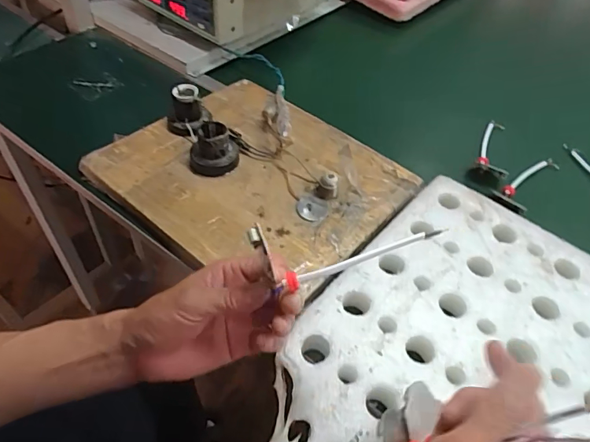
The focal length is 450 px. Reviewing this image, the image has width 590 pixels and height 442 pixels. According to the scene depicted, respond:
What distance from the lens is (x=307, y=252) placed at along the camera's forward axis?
48.6 centimetres

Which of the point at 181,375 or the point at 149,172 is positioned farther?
the point at 149,172

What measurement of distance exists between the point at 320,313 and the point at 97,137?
0.44 metres

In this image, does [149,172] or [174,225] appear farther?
[149,172]

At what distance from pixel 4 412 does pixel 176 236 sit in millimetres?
210

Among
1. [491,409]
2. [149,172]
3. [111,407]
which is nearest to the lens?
[491,409]

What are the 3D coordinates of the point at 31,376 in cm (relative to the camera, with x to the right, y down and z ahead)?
(-20.0, 11.8, 35.6)

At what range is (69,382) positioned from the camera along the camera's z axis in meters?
0.36

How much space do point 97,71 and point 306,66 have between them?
1.282 feet

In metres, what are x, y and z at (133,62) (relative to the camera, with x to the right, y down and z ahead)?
(-0.265, -0.263, 0.747)

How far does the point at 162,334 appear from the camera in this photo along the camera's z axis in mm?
328

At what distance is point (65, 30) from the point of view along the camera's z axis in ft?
2.69

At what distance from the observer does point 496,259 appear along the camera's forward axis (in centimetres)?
46.9

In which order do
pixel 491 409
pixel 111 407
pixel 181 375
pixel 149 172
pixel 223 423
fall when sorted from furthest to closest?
pixel 223 423, pixel 111 407, pixel 149 172, pixel 181 375, pixel 491 409

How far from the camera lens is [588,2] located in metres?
1.48

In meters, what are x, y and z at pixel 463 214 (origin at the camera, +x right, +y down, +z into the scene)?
(0.194, -0.008, 0.510)

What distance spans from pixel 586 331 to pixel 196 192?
431 millimetres

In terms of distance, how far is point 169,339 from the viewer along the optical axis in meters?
0.33

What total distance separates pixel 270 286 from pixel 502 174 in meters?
0.44

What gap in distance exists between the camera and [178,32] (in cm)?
75.5

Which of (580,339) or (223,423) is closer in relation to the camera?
(580,339)

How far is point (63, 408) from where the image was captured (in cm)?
63.6

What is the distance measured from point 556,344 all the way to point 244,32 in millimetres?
626
